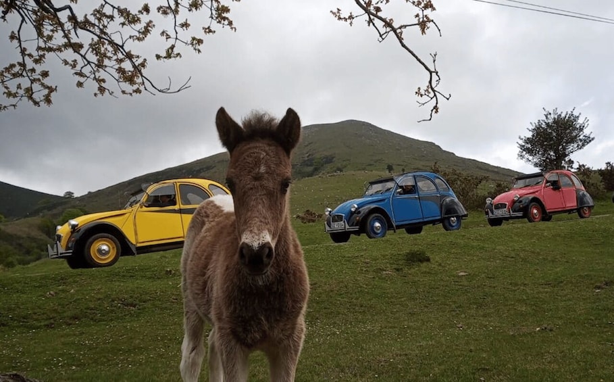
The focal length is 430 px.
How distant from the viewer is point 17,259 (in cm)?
4138

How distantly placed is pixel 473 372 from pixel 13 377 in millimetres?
5419

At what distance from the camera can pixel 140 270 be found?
13875 millimetres

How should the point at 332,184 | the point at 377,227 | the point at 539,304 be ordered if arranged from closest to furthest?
the point at 539,304, the point at 377,227, the point at 332,184

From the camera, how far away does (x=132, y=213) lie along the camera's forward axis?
14258 mm

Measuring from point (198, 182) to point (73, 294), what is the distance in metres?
5.53

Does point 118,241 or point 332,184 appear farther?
point 332,184

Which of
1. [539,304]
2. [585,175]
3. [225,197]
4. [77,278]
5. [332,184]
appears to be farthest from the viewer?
[332,184]

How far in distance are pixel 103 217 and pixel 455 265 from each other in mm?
11415

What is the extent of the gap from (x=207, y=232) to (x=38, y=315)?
25.7 feet

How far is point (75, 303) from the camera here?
1076 centimetres

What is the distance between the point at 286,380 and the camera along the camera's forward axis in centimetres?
340

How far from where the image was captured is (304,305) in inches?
139

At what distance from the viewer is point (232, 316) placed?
329 cm

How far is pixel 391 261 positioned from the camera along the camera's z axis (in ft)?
45.5

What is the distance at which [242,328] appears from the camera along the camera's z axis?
3.27m

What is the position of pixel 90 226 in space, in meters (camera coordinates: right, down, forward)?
(-6.83, 1.13, 13.41)

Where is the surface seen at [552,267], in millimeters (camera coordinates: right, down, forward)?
(7461, 2323, 12953)

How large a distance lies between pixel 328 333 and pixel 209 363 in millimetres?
4169

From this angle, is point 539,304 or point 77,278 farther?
point 77,278

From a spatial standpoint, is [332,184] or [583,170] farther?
[332,184]

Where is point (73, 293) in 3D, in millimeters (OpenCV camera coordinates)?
(-6172, 2719, 11273)

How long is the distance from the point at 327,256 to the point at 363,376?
8620mm
